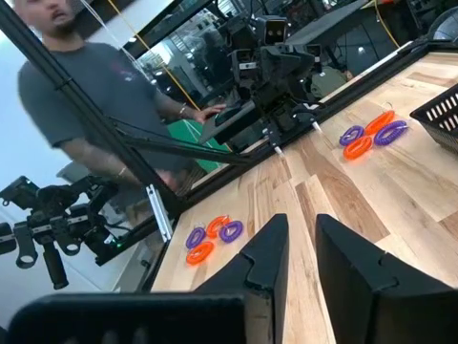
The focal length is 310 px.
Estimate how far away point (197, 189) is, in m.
0.836
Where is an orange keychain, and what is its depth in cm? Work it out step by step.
Pixel: (199, 252)
Endpoints: (189, 263), (210, 242)
Apparent size = √((210 − 189)² + (263 − 242)²) = 30 px
Physical size ≈ 5.2 cm
Depth = focal length × physical size ÷ apparent size = 310 × 5.2 ÷ 30 = 53.7 cm
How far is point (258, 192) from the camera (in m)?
0.627
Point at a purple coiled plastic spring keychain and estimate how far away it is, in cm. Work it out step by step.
Pixel: (395, 129)
Endpoints: (376, 143), (404, 121)
Apparent size = √((404 − 376)² + (143 − 121)²) = 36 px
Physical size ≈ 5.7 cm
Depth = focal length × physical size ÷ apparent size = 310 × 5.7 ÷ 36 = 49.1 cm
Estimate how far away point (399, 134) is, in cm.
48.6
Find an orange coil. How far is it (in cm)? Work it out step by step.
Pixel: (361, 146)
Endpoints: (344, 157), (371, 139)
Apparent size = √((371 − 344)² + (157 − 139)²) = 32 px
Physical size ≈ 5.4 cm
Depth = focal length × physical size ÷ apparent size = 310 × 5.4 ÷ 32 = 52.3 cm
